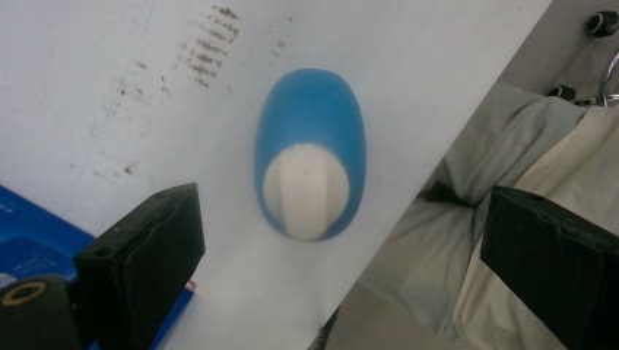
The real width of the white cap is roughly 32 mm.
